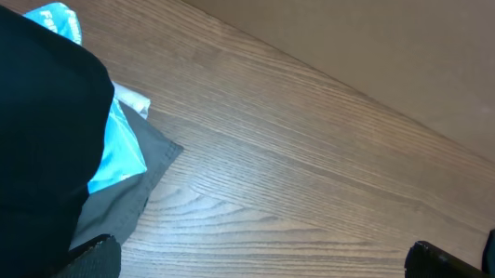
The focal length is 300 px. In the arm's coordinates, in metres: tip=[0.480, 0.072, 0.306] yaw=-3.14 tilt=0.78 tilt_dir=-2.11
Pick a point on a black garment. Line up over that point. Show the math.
Black garment: at (39, 88)
Going straight down, the gripper lands at: (149, 214)
Offset right in the image ≈ -0.101 m
Offset up in the image ≈ 0.098 m
Image right, in the arm's axes = (cos(yaw), sin(yaw)) = (cos(-3.14), sin(-3.14)) = (-1.000, -0.002)
Image up, in the arm's axes = (-sin(yaw), cos(yaw)) = (0.002, -1.000)
Move = offset right × image right + offset up × image up = -0.101 × (-1.000, -0.002) + 0.098 × (0.002, -1.000) = (0.101, -0.098) m
New position = tip + move = (0.480, 0.072) + (0.101, -0.098) = (0.581, -0.026) m
Distance to move = √(0.101² + (-0.098)²) = 0.141 m
Already lined up (within 0.02 m)? 0.141 ≥ 0.02, so no
